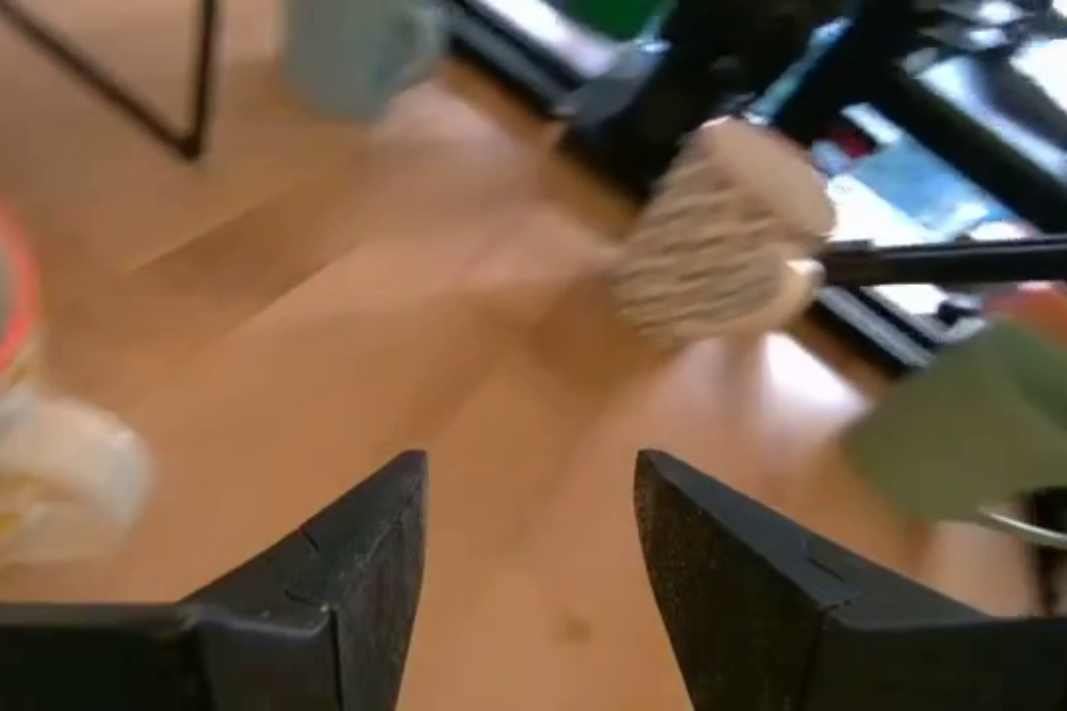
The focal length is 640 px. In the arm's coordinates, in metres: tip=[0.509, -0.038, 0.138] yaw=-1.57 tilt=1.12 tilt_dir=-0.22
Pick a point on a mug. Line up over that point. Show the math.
Mug: pixel (975, 435)
Where the gripper would land: (324, 682)
Error right in the image ≈ 0.296 m
Error up in the image ≈ 0.129 m
Image right, in the arm's axes = (cos(yaw), sin(yaw)) = (cos(-1.57), sin(-1.57)) = (0.001, -1.000)
Image up, in the arm's axes = (-sin(yaw), cos(yaw)) = (1.000, 0.001)
Move = error right × image right + error up × image up = 0.296 × (0.001, -1.000) + 0.129 × (1.000, 0.001) = (0.129, -0.296) m
New position = tip + move = (0.509, -0.038) + (0.129, -0.296) = (0.638, -0.334) m
Distance to move = √(0.129² + (-0.296)²) = 0.323 m
Lined up to begin with (within 0.02 m)? 0.323 ≥ 0.02, so no
